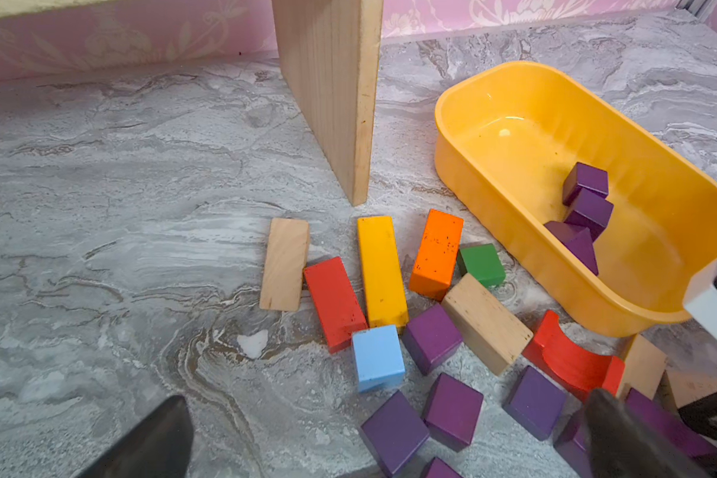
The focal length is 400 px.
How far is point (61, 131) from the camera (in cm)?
38.1
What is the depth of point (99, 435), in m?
0.24
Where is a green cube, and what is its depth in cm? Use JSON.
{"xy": [478, 258], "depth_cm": 32.4}
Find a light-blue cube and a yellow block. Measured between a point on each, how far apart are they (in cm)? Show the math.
Light-blue cube: pixel (379, 361), depth: about 25.5 cm
Yellow block: pixel (387, 310), depth: about 29.1 cm
Gap across the image: about 2.1 cm
Depth gap = 29.1 - 25.5 = 3.6 cm
Distance = sqrt(gap across the image^2 + depth gap^2) = sqrt(2.1^2 + 3.6^2) = 4.2 cm
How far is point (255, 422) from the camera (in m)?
0.26
